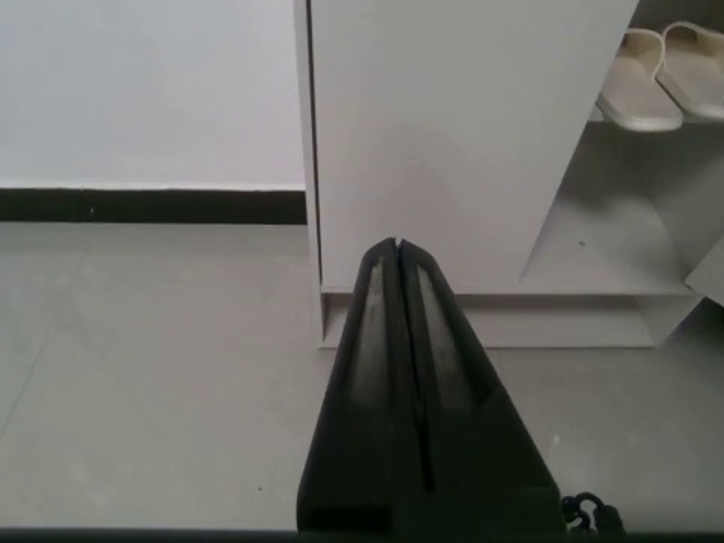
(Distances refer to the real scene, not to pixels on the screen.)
the spot at [622, 64] → the spot at [254, 337] length: 24.6 inches.
the spot at [513, 36] → the spot at [699, 441] length: 25.7 inches.
the spot at [251, 433] → the spot at [525, 73] length: 22.0 inches.
camera range to the spot at [254, 337]: 30.5 inches.
the spot at [251, 433] depth: 26.8 inches.
camera depth of the spot at [525, 73]: 17.3 inches.
the spot at [513, 36] depth from viewpoint: 16.4 inches.
depth at the spot at [622, 64]: 23.2 inches.
